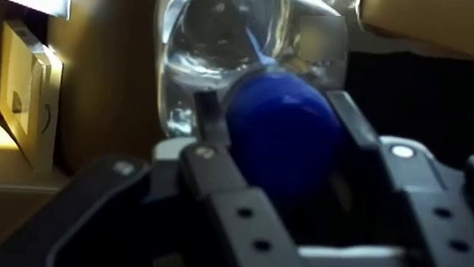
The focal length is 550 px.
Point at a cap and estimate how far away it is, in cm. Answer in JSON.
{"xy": [285, 131], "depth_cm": 14.6}
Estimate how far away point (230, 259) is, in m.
0.086
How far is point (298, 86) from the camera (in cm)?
15.0
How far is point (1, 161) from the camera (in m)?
0.808
